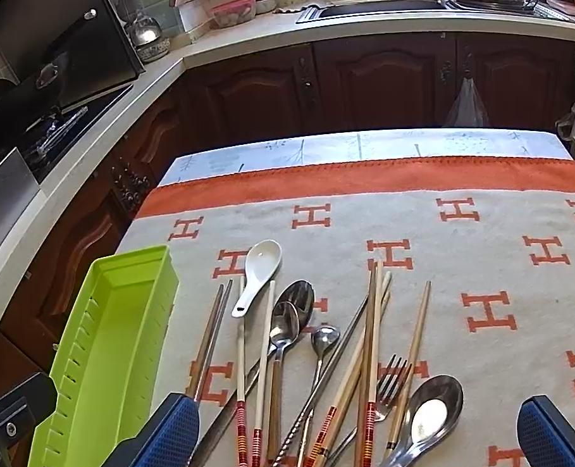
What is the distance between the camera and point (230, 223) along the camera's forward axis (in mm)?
504

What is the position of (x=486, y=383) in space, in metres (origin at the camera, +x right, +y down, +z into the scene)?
(0.160, 0.120, 0.267)

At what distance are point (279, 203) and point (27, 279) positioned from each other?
39.5 centimetres

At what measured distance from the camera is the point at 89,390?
35.9 centimetres

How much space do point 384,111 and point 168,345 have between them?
870 millimetres

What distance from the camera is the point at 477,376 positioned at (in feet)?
0.899

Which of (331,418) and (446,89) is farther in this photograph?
(446,89)

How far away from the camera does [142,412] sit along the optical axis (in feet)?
1.031

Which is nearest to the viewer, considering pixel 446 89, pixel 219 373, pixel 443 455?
pixel 443 455

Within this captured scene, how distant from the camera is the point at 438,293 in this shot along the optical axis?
13.59 inches

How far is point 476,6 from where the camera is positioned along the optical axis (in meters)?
0.913

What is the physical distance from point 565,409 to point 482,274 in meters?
0.159

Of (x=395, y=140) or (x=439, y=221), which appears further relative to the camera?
(x=395, y=140)

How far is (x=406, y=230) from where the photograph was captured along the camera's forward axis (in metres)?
0.419

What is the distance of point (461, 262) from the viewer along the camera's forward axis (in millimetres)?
367

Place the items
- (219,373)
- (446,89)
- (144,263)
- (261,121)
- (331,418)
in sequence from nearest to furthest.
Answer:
(331,418), (219,373), (144,263), (446,89), (261,121)

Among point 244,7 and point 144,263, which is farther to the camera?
point 244,7

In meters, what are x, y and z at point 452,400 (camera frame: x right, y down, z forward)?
(0.124, 0.127, 0.257)

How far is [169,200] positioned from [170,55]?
2.315 ft

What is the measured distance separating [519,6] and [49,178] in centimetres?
127.1

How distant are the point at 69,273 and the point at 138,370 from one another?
35.7 centimetres

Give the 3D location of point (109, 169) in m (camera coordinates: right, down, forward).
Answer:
(-0.355, -0.135, 0.705)

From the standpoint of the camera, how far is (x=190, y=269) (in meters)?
0.459
